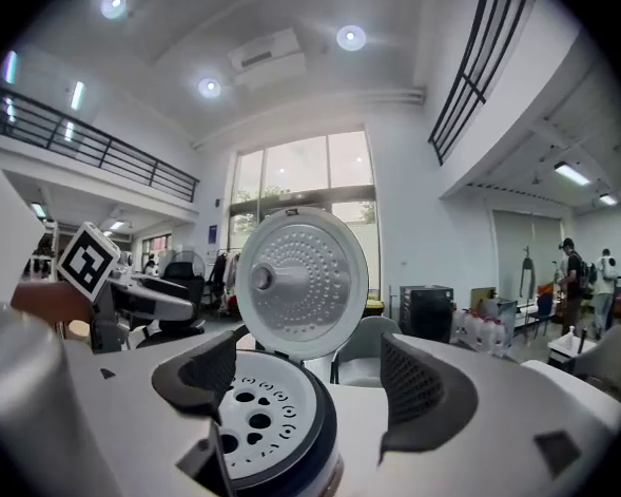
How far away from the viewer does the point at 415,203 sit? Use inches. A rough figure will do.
Approx. 113 in

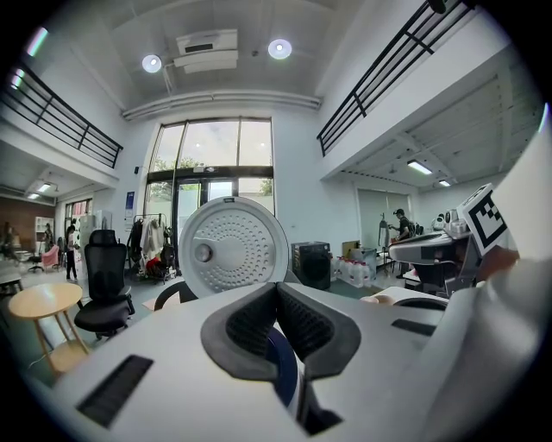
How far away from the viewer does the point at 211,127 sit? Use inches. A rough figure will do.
Approx. 136 in

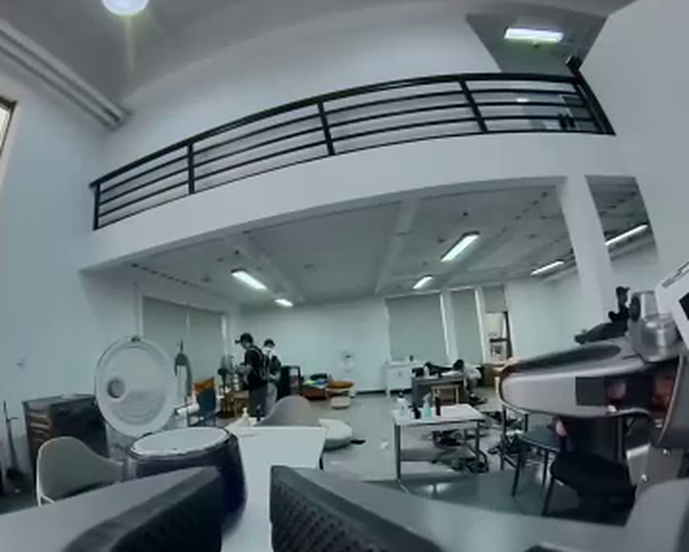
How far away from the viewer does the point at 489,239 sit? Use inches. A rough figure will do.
Approx. 214 in

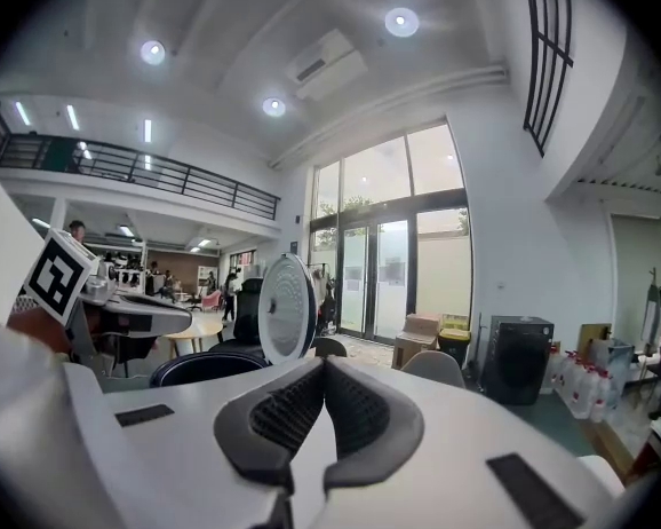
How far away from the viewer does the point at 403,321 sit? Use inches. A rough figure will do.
Approx. 126 in

